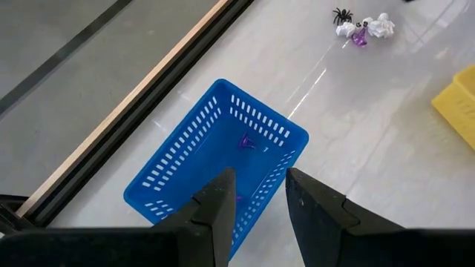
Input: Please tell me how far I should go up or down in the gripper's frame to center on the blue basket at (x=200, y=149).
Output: down 57 mm
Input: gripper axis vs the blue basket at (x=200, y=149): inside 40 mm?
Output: no
